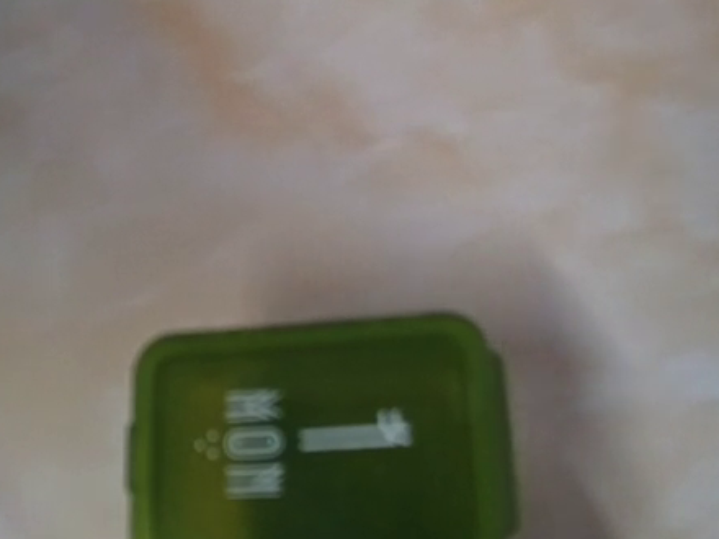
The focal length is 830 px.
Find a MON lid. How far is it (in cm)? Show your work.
Pixel: (319, 446)
Edge pixels: (128, 465), (510, 442)
Size in pixels = sqrt((510 - 128)^2 + (465 - 442)^2) = 383 px
Real size ≈ 4.2 cm
Distance from the camera = focal length * real size / size in pixels = 830 * 4.2 / 383 = 9.1 cm
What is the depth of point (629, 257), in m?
0.12
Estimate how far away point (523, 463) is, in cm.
10.7
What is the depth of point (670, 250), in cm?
11.4
